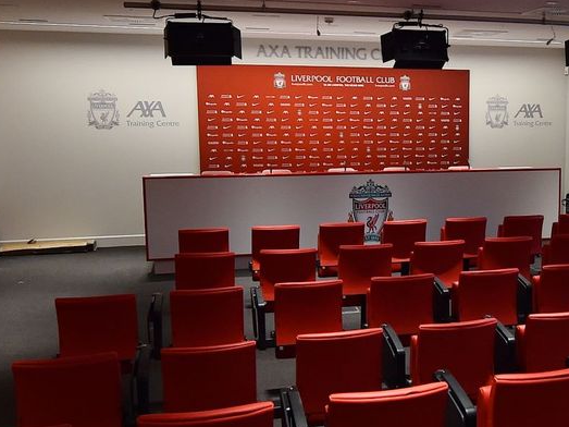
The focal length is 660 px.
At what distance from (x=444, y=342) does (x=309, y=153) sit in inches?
317

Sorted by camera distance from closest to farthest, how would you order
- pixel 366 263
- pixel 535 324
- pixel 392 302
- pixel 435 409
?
pixel 435 409, pixel 535 324, pixel 392 302, pixel 366 263

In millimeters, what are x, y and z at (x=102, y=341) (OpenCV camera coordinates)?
(-1210, 853, 4497)

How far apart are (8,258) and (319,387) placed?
25.5ft

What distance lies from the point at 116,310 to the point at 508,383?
2.61 m

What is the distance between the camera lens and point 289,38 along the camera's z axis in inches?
438

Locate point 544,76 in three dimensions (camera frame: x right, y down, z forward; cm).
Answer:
(485, -255, 1218)

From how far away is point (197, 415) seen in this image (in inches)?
103

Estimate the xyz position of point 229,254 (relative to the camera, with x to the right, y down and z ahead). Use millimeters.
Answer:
(-502, 371, 6075)

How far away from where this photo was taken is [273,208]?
351 inches

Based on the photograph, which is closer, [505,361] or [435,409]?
[435,409]

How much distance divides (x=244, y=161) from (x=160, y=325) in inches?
255

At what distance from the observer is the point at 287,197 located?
351 inches

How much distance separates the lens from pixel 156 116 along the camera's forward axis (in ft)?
35.8

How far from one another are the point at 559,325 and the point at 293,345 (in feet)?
6.16

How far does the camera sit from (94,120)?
10748 millimetres

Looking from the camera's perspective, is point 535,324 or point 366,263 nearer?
point 535,324

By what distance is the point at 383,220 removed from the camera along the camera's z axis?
925cm

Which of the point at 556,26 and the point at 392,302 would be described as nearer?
the point at 392,302

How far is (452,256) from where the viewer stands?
6170 millimetres

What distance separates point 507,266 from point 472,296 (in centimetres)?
148

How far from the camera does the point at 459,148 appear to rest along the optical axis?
39.5 feet

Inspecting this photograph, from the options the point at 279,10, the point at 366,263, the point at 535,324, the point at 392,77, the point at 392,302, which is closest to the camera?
the point at 535,324
